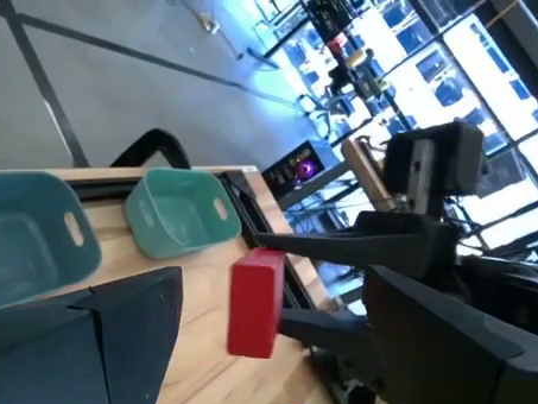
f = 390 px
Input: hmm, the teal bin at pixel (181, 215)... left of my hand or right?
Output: Left!
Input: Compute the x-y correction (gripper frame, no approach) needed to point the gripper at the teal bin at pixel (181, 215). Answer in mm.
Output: Shift 94 millimetres left and 129 millimetres down.
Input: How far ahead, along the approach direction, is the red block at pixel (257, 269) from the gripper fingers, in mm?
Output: The red block at pixel (257, 269): 15 millimetres.
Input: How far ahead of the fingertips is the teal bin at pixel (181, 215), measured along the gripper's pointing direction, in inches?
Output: Still 16.6 inches.
